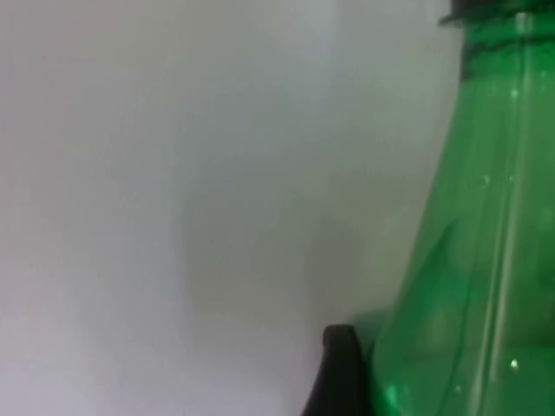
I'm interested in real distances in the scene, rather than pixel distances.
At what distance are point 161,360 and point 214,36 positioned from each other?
71 mm

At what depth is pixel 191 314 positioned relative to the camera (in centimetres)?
11.8

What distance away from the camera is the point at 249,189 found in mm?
114

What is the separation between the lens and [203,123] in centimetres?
11.0

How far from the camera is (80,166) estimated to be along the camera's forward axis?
4.28 inches

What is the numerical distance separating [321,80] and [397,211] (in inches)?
1.31

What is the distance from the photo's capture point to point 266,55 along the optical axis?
109 millimetres

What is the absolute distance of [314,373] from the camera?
0.125 m

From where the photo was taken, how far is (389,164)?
0.117 m

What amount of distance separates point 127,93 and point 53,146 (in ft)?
0.060

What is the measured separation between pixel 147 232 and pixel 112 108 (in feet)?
0.086

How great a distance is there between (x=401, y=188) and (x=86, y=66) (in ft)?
0.230

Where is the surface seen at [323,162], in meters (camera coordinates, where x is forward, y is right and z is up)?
(0.115, 0.009, 0.012)

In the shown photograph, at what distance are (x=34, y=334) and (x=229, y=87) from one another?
0.219ft

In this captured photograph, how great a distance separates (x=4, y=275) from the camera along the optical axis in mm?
111

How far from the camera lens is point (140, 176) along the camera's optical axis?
0.111m

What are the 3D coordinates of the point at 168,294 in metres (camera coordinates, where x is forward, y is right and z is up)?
(0.117, -0.025, -0.017)

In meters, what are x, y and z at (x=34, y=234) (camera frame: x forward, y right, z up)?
(0.110, -0.051, -0.004)
